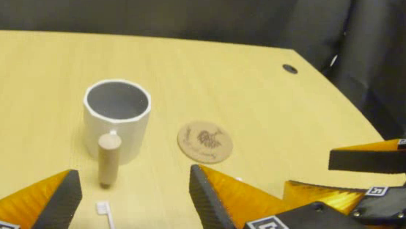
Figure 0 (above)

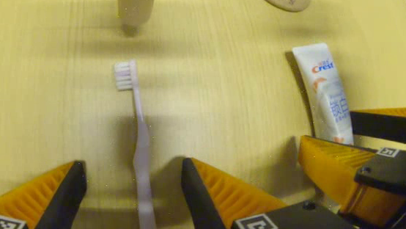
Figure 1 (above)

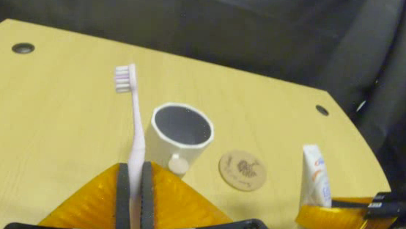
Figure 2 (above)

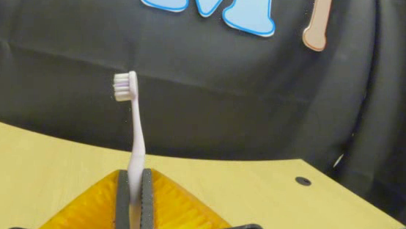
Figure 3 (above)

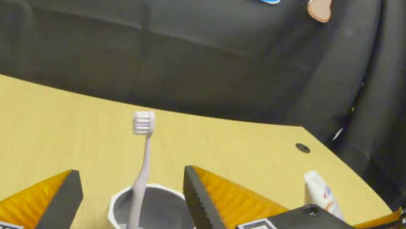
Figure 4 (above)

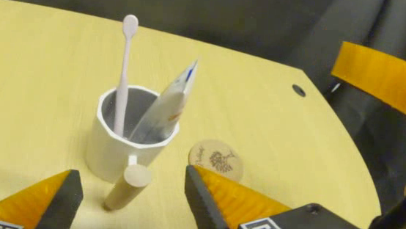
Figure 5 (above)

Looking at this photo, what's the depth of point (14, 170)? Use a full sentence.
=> From where the picture was taken, point (14, 170) is about 19.4 cm away.
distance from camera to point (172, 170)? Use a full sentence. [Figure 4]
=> The z-distance from the camera to point (172, 170) is 40.2 cm.
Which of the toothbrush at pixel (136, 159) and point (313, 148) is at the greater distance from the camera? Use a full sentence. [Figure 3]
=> When the toothbrush at pixel (136, 159) and point (313, 148) are compared by camera distance, the farther is point (313, 148).
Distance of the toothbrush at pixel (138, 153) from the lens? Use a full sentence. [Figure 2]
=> By my estimate, the toothbrush at pixel (138, 153) is 14.6 cm from the camera.
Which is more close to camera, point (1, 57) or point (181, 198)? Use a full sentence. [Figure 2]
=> Of point (181, 198) and point (1, 57), the one nearer the lens is point (181, 198).
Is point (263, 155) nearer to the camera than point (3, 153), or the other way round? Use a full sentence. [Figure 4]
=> Of point (3, 153) and point (263, 155), the camera is closer to point (3, 153).
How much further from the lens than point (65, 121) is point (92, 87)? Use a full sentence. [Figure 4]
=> The depth gap between point (65, 121) and the farther point (92, 87) is 18.4 cm.
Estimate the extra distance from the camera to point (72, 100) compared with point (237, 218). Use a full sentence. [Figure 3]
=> Point (72, 100) is farther from the camera than point (237, 218) by 10.9 cm.
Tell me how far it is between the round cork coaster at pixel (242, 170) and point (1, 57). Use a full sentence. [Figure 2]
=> A straight line from the round cork coaster at pixel (242, 170) to point (1, 57) would be 57.4 cm long.
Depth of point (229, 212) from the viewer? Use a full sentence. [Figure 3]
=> The z-distance from the camera to point (229, 212) is 41.1 cm.
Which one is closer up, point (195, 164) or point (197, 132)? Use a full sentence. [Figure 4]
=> From the camera's viewpoint, the closer of point (195, 164) and point (197, 132) is point (195, 164).
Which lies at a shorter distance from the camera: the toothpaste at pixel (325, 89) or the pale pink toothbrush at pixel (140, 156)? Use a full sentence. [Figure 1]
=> In the comparison between the toothpaste at pixel (325, 89) and the pale pink toothbrush at pixel (140, 156), the closer to the camera is the pale pink toothbrush.
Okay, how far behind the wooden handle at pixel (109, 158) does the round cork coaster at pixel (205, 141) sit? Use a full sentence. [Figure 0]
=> From the viewpoint, the round cork coaster at pixel (205, 141) is farther than the wooden handle at pixel (109, 158) by approximately 16.0 cm.
